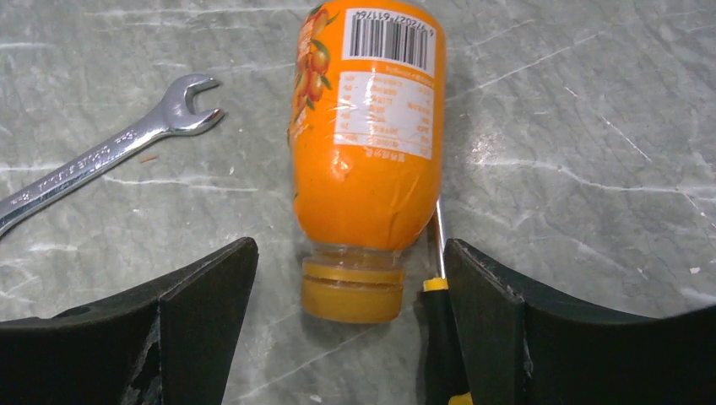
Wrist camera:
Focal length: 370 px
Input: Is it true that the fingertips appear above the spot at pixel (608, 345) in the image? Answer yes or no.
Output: Yes.
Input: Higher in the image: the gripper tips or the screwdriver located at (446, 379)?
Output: The gripper tips.
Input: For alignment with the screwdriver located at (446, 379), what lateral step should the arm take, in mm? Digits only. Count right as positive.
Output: +36
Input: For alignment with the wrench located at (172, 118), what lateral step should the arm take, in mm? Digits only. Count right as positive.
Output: -96
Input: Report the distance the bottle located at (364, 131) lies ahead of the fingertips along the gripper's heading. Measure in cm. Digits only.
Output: 1.3
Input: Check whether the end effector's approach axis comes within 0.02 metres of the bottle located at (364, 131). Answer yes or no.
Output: No.
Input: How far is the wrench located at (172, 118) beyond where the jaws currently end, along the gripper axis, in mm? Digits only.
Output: 75
